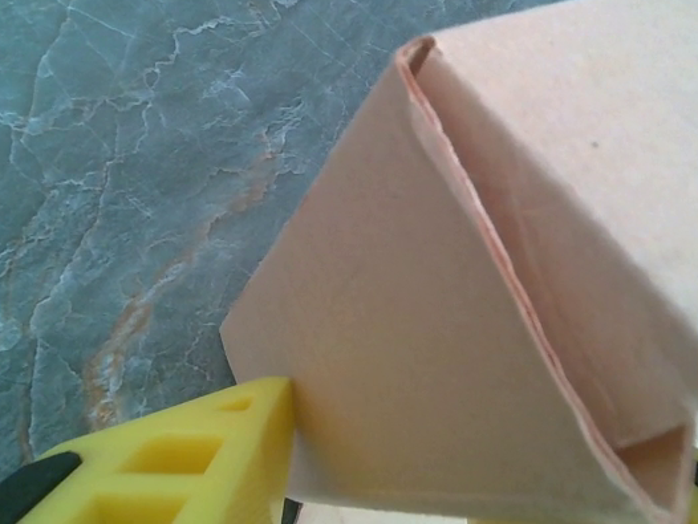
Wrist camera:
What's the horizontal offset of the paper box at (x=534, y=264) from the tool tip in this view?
Should be 1.6 centimetres to the right.

